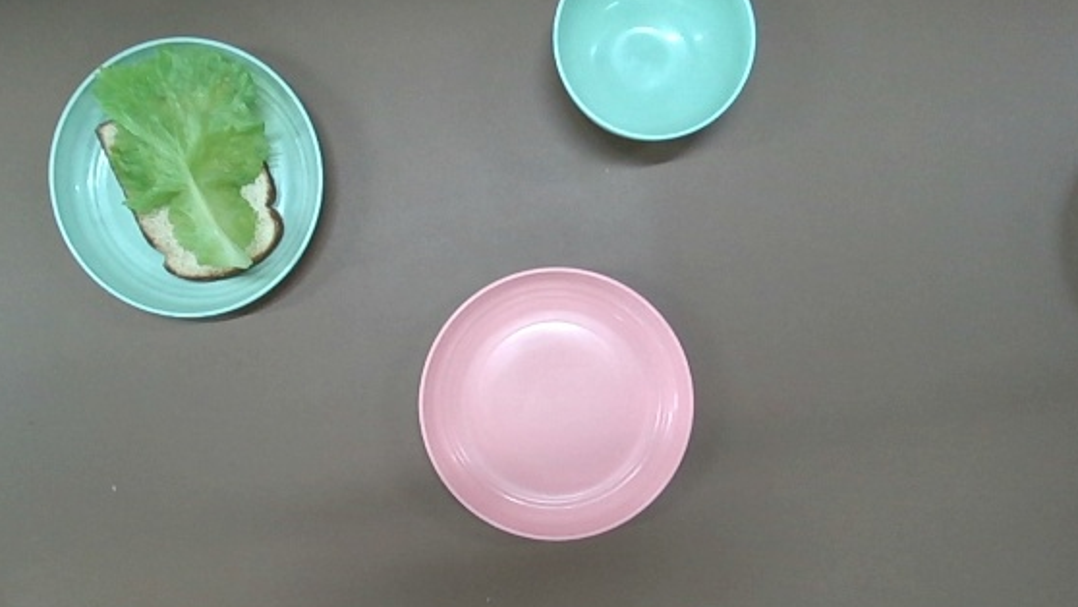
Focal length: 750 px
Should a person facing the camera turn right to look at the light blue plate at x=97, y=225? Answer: yes
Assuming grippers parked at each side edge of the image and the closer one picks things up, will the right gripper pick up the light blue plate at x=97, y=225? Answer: no
